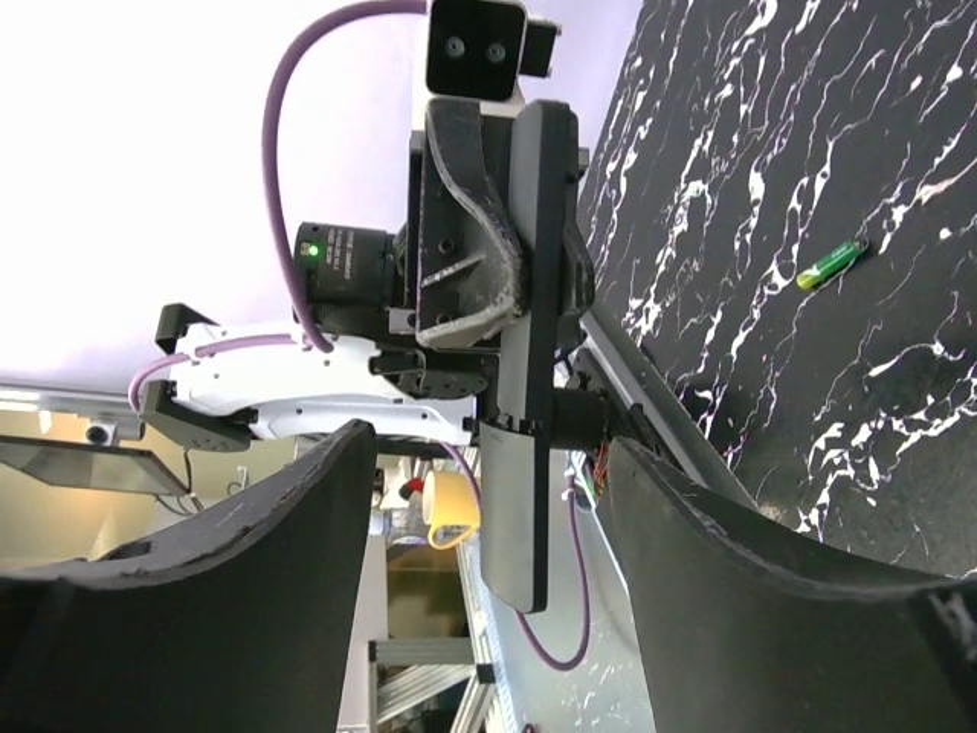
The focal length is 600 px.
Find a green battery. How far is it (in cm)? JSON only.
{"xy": [832, 264], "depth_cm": 34.9}
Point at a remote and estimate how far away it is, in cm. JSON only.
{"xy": [519, 458], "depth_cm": 18.2}
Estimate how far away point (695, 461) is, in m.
0.474
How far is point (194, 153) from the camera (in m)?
0.681
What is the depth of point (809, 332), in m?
0.371
